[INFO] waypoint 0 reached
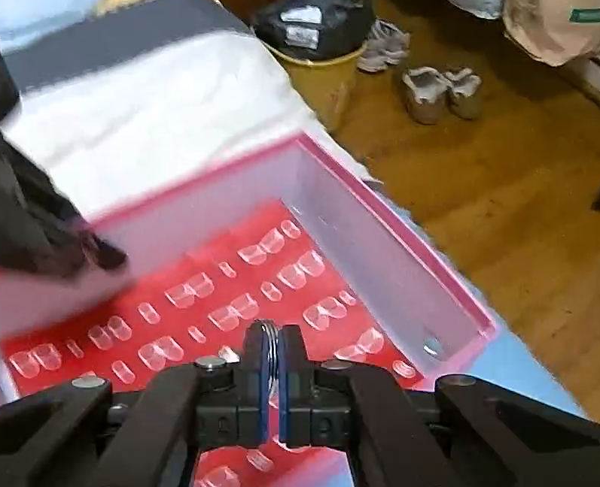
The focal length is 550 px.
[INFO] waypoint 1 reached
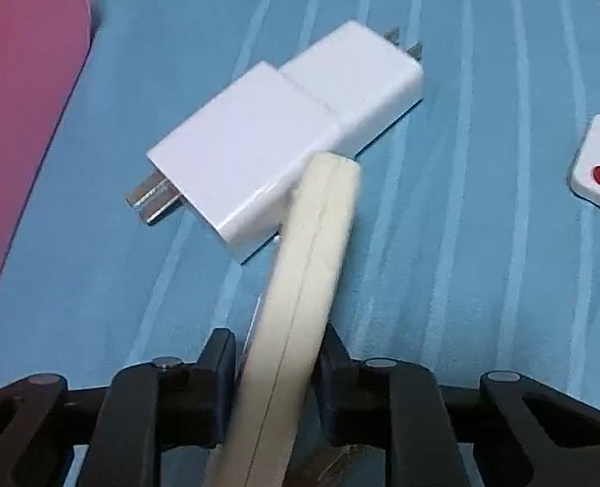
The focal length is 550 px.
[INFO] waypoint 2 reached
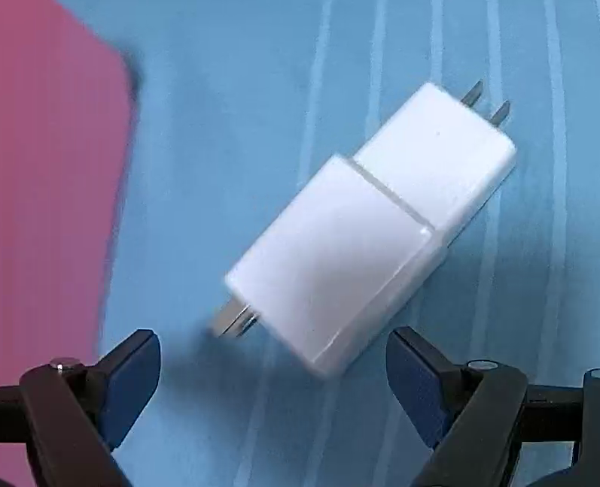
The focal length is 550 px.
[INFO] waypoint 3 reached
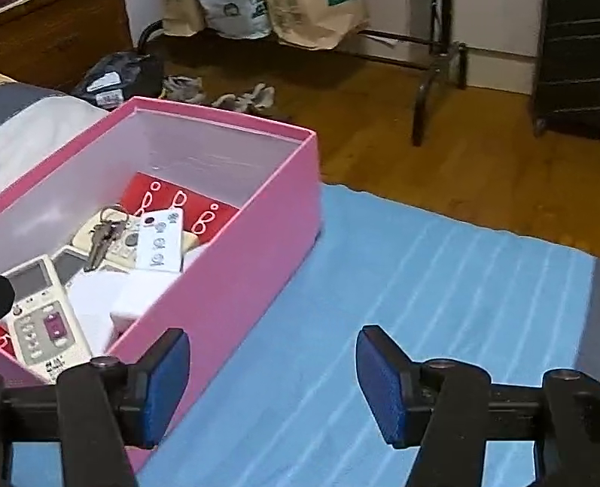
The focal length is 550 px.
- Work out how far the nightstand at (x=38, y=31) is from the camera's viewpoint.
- About 42.9 inches.
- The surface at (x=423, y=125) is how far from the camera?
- About 56.3 inches.
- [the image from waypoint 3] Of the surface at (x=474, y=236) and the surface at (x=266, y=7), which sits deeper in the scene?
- The surface at (x=266, y=7).
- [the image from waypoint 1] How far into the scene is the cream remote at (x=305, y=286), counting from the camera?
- About 5.2 inches.
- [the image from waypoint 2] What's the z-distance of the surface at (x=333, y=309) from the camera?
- About 6.6 inches.
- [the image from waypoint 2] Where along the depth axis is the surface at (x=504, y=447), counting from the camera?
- About 2.8 inches.
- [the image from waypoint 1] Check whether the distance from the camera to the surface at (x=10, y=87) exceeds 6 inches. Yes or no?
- Yes.
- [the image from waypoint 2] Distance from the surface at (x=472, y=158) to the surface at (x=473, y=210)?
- About 0.7 inches.
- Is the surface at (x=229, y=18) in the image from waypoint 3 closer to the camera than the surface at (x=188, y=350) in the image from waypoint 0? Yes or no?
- No.
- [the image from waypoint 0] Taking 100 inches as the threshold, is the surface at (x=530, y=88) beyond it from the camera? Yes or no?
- No.
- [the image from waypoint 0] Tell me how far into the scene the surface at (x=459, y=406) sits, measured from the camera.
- About 3.2 inches.
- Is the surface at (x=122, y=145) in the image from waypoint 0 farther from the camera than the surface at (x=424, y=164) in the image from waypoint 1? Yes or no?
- Yes.
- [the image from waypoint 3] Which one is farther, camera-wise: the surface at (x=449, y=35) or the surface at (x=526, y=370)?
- The surface at (x=449, y=35).
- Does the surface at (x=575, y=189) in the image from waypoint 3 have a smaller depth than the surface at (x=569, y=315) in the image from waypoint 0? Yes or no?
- No.
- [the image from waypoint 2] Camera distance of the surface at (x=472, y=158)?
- About 6.5 inches.
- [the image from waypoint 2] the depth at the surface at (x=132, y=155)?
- About 9.2 inches.
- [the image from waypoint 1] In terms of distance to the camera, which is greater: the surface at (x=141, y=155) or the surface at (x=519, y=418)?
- The surface at (x=141, y=155).
